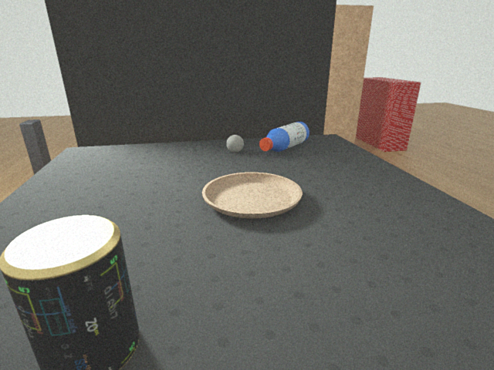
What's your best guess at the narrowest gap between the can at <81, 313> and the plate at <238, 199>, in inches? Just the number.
7.7
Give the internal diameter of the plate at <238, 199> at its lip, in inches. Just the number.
6.1
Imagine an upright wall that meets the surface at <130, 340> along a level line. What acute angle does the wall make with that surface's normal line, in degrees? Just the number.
90
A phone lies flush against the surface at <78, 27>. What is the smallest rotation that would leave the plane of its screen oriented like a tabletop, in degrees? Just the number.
90
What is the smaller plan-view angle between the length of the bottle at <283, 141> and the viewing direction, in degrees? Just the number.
39
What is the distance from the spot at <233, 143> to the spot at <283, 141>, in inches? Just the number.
4.8
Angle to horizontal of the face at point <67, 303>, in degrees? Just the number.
90
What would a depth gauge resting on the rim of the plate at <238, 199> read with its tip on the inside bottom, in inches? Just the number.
0.6
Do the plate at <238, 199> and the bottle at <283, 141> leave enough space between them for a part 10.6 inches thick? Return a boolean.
False
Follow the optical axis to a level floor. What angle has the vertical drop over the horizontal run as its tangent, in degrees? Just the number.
23
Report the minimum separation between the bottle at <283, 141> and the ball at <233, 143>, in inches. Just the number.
1.7
